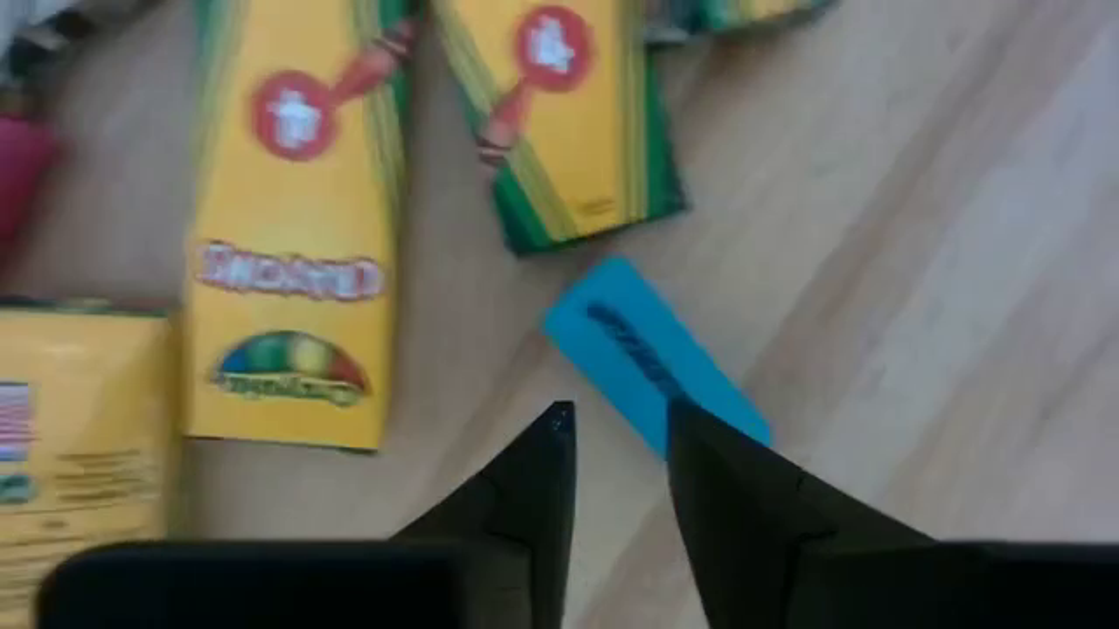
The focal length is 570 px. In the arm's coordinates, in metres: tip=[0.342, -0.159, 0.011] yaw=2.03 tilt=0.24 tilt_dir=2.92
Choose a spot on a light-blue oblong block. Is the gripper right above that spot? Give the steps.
Light-blue oblong block: pixel (656, 359)
Going straight down, the gripper lands at: (600, 396)
Error right in the picture ≈ 0.012 m
Error up in the picture ≈ 0.008 m
Picture right, in the arm's axes = (cos(yaw), sin(yaw)) = (cos(2.03), sin(2.03)) = (-0.443, 0.896)
Picture up, in the arm's axes = (-sin(yaw), cos(yaw)) = (-0.896, -0.443)
Move = error right * picture right + error up * picture up = 0.012 * (-0.443, 0.896) + 0.008 * (-0.896, -0.443) = (-0.012, 0.007) m
New position = tip + move = (0.342, -0.159) + (-0.012, 0.007) = (0.330, -0.152) m
Distance to move = sqrt((-0.012)^2 + 0.007^2) = 0.014 m
Lined up (within 0.02 m)? 0.014 < 0.02, so yes
